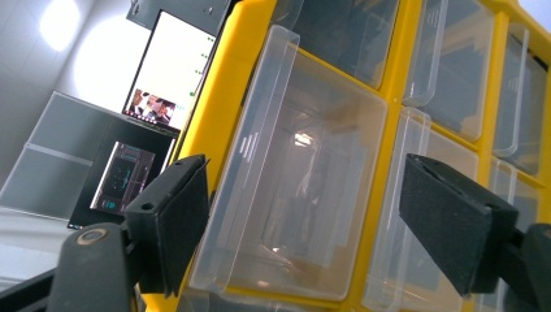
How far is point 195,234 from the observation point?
0.270 feet

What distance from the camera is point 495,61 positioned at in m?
0.218

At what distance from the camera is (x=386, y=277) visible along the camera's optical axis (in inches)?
6.08

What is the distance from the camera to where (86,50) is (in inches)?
119.17

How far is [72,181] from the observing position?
5.254 ft

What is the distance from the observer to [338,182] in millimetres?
152

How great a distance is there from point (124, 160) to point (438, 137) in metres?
1.484

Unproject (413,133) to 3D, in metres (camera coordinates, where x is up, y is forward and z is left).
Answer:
(0.013, 0.169, -0.084)

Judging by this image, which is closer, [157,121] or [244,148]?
[244,148]

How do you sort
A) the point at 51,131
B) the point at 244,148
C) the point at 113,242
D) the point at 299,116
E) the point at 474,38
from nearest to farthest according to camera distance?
the point at 113,242 → the point at 244,148 → the point at 299,116 → the point at 474,38 → the point at 51,131

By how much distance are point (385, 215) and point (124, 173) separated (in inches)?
58.31

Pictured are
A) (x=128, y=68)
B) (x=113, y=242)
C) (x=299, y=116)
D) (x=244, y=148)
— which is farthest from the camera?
(x=128, y=68)

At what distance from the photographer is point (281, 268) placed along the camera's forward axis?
0.136 meters

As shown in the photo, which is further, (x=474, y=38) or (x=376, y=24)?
(x=474, y=38)

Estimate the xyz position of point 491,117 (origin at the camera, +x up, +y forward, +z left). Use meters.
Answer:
(0.028, 0.209, -0.163)

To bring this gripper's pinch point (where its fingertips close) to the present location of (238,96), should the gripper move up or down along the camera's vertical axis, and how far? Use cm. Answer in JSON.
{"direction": "up", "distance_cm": 3.3}

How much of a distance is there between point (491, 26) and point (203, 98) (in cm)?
24.4

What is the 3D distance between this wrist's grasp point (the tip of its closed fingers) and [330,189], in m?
0.044

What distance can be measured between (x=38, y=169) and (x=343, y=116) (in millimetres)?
1947

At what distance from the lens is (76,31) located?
295.1 cm

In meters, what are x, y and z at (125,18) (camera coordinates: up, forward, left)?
(1.555, 3.175, 1.700)

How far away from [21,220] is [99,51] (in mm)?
2263

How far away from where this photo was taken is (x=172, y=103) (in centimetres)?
145.3

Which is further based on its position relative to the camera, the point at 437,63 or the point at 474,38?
the point at 474,38

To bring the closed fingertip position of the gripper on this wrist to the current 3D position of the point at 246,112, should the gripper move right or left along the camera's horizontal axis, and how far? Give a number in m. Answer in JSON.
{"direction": "left", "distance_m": 0.024}

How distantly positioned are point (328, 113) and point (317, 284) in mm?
89

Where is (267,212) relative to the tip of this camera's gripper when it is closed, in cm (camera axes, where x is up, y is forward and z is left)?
(-2.1, 2.4, 1.4)
